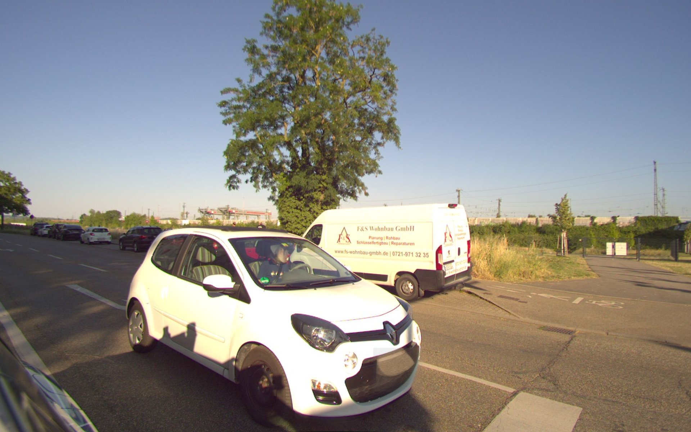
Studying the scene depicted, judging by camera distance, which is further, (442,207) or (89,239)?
(89,239)

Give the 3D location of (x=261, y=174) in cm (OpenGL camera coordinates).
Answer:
(-495, 251, -2268)

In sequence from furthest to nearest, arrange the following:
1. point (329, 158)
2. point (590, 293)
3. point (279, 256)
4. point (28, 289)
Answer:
point (329, 158), point (590, 293), point (28, 289), point (279, 256)

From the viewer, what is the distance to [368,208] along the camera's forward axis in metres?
10.2

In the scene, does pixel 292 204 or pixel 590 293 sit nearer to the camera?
pixel 590 293

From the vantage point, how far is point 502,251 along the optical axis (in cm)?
1573

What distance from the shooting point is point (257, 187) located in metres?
23.0

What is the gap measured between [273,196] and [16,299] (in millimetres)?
17315

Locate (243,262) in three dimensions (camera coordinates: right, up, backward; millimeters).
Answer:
(-1346, -647, -4977)

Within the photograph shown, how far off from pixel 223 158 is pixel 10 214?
202ft

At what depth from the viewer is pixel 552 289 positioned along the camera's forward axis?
10952 mm

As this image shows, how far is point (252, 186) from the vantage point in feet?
74.3

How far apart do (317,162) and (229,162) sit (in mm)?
5632

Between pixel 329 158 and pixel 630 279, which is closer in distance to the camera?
pixel 630 279

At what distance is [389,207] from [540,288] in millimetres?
5596

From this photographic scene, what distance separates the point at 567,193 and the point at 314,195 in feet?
83.1

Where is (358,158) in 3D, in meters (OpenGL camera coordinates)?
(1.00, 3.04, -19.79)

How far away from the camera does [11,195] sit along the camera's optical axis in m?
67.6

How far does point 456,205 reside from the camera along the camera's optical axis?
30.9 feet

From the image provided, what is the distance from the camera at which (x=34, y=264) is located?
13640mm

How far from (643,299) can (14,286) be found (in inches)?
622

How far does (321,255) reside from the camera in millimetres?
4010

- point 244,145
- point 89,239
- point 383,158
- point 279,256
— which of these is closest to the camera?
point 279,256
